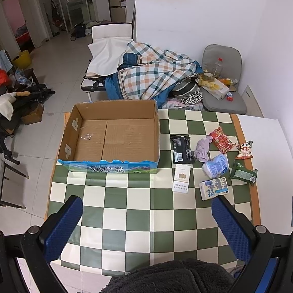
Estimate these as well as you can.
For the log: distance between the lilac cloth located at 203,149 and the spot at pixel 178,249 (m)? No need to be exact. Number only. 0.38
Find the distance between the checkered table located at 136,221 and the camera. Measure in m. No need to be exact. Number only. 0.49
Estimate the distance that separates the red snack bag located at 222,136 and the checkered table located at 136,221. Measure in m. No need to be exact. Number only. 0.48
Is the lilac cloth located at 203,149 out past 0.9 m from the camera? Answer yes or no. No
Tell me which of the blue pouch located at 216,165 and the cardboard box located at 110,140 sits nearer to the lens. blue pouch
Need depth of the black packet located at 181,149 from the camera. Measure in m. No need to be exact. Number only. 0.60
